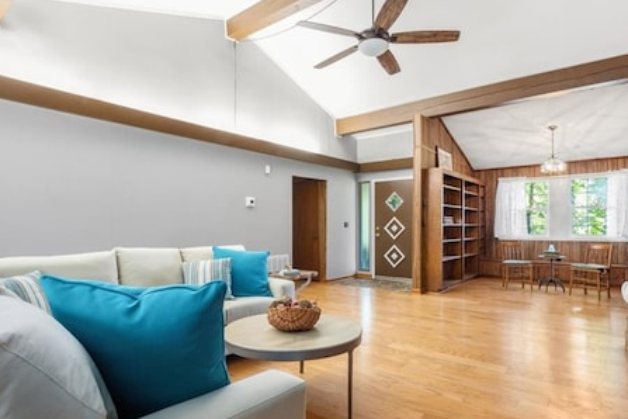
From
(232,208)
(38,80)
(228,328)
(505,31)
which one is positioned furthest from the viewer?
(232,208)

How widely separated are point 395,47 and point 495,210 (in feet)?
13.6

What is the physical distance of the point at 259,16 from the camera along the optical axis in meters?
4.46

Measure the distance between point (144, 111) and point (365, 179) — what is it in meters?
4.51

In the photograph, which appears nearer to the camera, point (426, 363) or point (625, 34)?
point (426, 363)

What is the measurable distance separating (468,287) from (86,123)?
5680mm

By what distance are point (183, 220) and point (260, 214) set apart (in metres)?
1.23

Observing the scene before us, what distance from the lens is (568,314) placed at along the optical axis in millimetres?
4287

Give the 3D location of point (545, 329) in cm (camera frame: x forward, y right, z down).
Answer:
(366, 226, 117)

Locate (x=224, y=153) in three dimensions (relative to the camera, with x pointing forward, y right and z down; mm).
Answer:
(5036, -1144, -701)

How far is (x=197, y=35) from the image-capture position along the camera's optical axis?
470 centimetres

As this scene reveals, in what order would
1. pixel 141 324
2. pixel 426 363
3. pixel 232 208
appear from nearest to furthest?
pixel 141 324, pixel 426 363, pixel 232 208

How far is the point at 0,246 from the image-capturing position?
10.7 feet

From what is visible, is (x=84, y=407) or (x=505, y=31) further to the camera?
(x=505, y=31)

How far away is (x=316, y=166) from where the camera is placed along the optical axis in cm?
662

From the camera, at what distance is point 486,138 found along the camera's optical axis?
21.9 ft

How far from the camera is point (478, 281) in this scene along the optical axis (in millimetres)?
6815

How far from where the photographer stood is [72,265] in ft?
8.76

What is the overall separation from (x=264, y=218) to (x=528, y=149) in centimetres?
470

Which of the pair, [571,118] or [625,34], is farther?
[571,118]

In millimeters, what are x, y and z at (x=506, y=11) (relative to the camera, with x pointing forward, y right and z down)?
(4022, 1992, -2026)

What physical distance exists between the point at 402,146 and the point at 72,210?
531cm

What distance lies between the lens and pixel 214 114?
490cm
